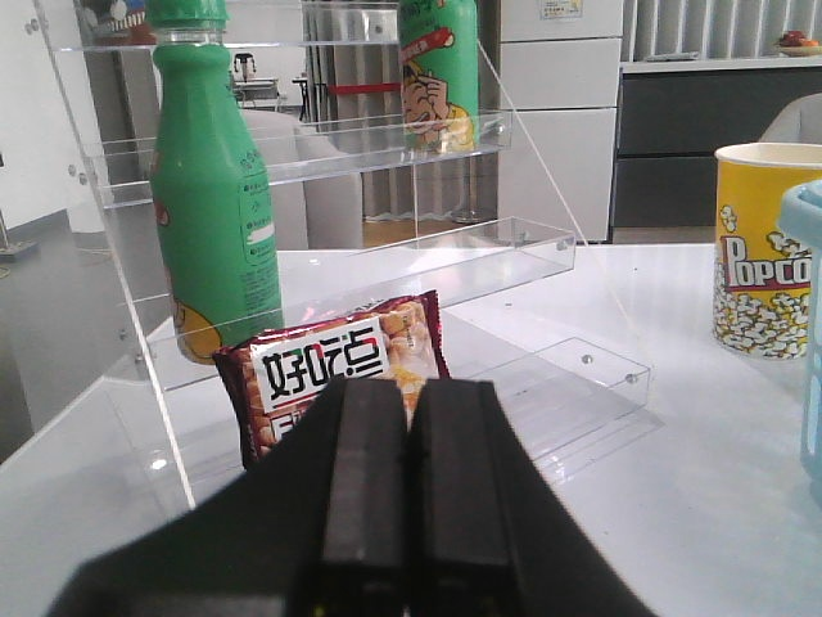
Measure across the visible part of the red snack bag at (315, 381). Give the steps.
Real size ≈ 13.2 cm
Edges: (232, 405), (440, 347)
Size in the image = sqrt((440 - 232)^2 + (405 - 347)^2) = 216 px
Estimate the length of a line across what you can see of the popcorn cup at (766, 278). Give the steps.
Real size ≈ 19.6 cm
Edges: (765, 356), (769, 143)
Size in the image = sqrt((769 - 765)^2 + (356 - 143)^2) = 213 px
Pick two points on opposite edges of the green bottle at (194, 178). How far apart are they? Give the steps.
Real size ≈ 6.2 cm
Edges: (152, 185), (265, 168)
Size in the image = sqrt((265 - 152)^2 + (185 - 168)^2) = 114 px
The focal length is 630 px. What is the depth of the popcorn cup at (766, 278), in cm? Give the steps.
Distance from the camera = focal length * real size / size in the image = 630 * 19.6 / 213 = 58.0 cm
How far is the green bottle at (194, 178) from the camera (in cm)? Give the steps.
Distance from the camera = focal length * real size / size in the image = 630 * 6.2 / 114 = 34.3 cm
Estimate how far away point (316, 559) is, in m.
0.070
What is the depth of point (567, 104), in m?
3.109
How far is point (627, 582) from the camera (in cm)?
34.0
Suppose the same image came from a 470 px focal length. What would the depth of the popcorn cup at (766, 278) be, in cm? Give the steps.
Distance from the camera = focal length * real size / size in the image = 470 * 19.6 / 213 = 43.2 cm
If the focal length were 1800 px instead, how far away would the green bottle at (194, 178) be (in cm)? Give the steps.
Distance from the camera = focal length * real size / size in the image = 1800 * 6.2 / 114 = 97.9 cm
